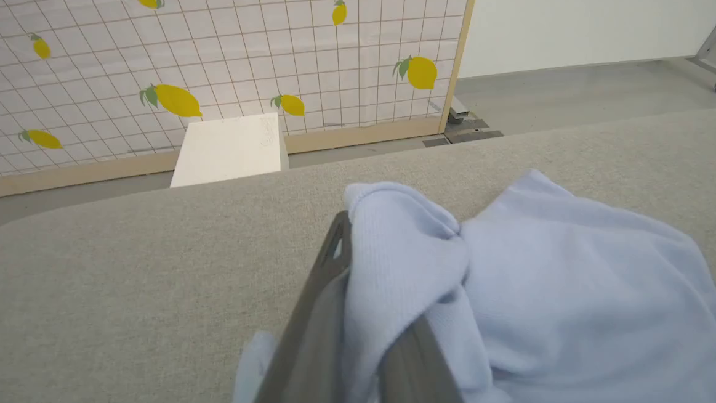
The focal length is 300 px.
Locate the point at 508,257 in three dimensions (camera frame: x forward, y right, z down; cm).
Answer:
(16.2, 8.0, 3.0)

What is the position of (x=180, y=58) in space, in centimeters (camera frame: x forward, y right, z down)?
(60.3, -37.3, -30.0)

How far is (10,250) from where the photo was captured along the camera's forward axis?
0.231m

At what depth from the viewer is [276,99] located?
72.0cm

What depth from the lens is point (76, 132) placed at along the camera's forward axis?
2.173 feet

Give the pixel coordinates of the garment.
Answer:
[569, 296]

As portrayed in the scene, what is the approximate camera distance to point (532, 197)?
235 millimetres

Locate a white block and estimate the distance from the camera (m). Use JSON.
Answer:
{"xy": [228, 148], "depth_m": 0.662}

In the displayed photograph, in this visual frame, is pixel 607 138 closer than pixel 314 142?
Yes

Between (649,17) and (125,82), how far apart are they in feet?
5.103

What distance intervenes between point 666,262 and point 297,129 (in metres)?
0.753

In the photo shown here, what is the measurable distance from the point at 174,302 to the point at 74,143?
0.776 metres

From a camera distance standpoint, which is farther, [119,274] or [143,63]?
[143,63]

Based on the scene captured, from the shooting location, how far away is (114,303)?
0.193m

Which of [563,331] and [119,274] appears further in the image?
[119,274]

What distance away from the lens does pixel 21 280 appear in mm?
209

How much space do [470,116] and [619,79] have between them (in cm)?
69.4

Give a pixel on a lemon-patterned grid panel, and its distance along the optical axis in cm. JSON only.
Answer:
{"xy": [200, 50], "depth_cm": 60.2}

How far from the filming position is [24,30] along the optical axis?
19.41 inches

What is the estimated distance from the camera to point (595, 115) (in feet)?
3.212
